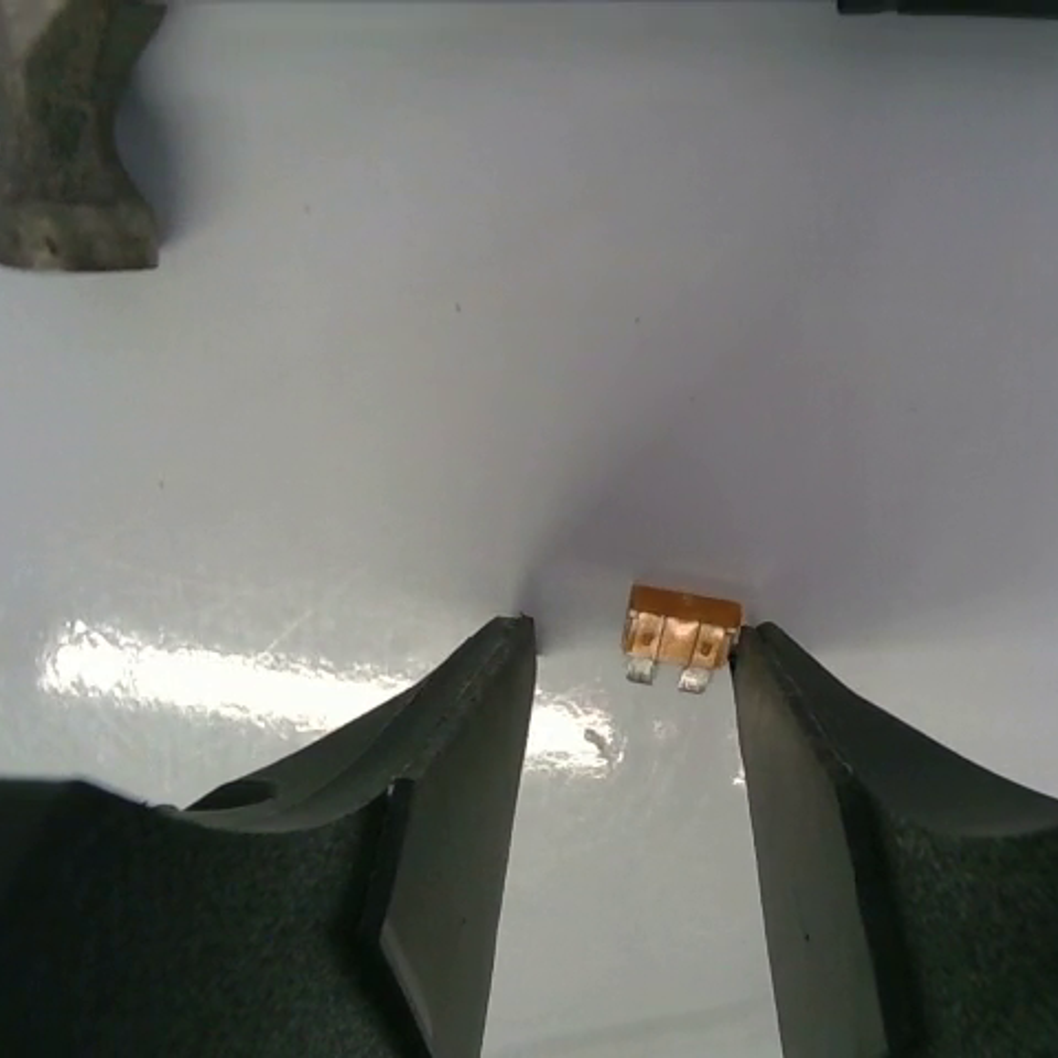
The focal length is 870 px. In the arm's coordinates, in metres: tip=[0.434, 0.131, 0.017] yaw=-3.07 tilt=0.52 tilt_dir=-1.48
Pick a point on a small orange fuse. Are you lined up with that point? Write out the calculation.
Small orange fuse: at (679, 629)
Spot straight below the gripper: (617, 639)
Gap right in the image ≈ 0.010 m
Gap up in the image ≈ 0.002 m
Image right, in the arm's axes = (cos(yaw), sin(yaw)) = (cos(-3.07), sin(-3.07)) = (-0.997, -0.072)
Image up, in the arm's axes = (-sin(yaw), cos(yaw)) = (0.072, -0.997)
Move = gap right * image right + gap up * image up = 0.010 * (-0.997, -0.072) + 0.002 * (0.072, -0.997) = (-0.010, -0.003) m
New position = tip + move = (0.434, 0.131) + (-0.010, -0.003) = (0.424, 0.128) m
Distance to move = sqrt((-0.010)^2 + (-0.003)^2) = 0.010 m
Lined up (within 0.02 m)? 0.010 < 0.02, so yes
